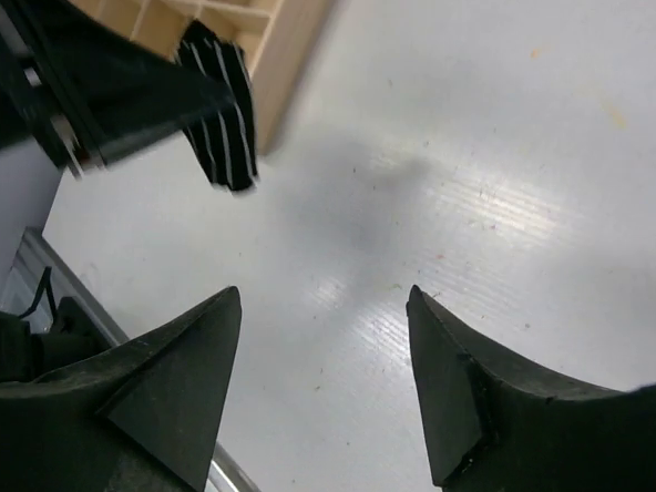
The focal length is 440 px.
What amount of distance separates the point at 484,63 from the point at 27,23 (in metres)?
0.271

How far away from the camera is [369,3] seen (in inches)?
14.55

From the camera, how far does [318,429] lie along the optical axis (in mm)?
346

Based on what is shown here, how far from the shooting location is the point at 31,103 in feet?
0.634

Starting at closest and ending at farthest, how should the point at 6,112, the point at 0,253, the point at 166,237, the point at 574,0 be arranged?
the point at 6,112, the point at 574,0, the point at 166,237, the point at 0,253

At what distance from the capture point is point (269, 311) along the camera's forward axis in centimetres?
39.3

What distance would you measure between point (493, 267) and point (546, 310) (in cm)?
4.2

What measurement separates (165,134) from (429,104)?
0.191 meters

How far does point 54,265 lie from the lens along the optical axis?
636 mm

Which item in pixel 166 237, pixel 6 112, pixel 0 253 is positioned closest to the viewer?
pixel 6 112

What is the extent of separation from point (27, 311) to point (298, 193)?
0.528 meters

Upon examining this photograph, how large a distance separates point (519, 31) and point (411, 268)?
17.9 centimetres

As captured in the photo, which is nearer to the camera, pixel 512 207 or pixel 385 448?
pixel 512 207

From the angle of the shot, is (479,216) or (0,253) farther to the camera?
(0,253)

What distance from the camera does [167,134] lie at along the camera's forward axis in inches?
9.58

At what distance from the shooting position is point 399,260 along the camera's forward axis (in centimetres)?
32.5

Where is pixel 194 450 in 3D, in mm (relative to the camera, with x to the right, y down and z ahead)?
(-32, 49, 105)

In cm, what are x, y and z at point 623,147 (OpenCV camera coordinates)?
(17.3, -5.8, 24.9)

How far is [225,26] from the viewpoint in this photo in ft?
1.472

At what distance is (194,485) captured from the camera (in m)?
0.106

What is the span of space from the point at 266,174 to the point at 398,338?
0.658 ft

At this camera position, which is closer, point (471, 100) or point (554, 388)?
point (554, 388)

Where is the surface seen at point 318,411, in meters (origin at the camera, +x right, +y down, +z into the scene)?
(-0.007, 0.133, 0.348)
